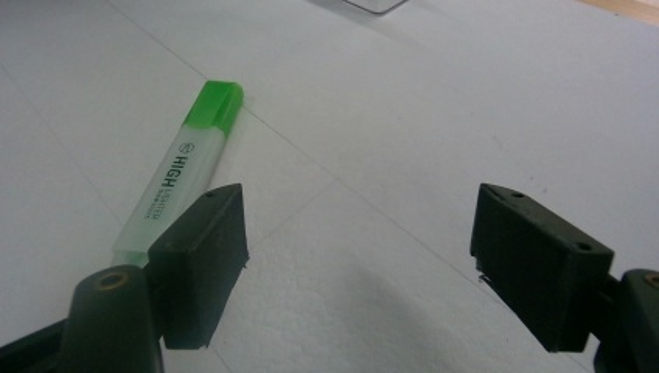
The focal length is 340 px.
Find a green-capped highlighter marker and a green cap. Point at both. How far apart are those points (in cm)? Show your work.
Green-capped highlighter marker: pixel (182, 177), depth: about 15.7 cm
Green cap: pixel (213, 112), depth: about 18.5 cm
Gap in the image plane: about 3.7 cm
Depth gap = 18.5 - 15.7 = 2.8 cm
Straight-line distance = sqrt(gap in the image plane^2 + depth gap^2) = sqrt(3.7^2 + 2.8^2) = 4.6 cm
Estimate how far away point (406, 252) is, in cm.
15.4
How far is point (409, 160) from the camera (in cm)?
18.7
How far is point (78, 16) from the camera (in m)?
0.272
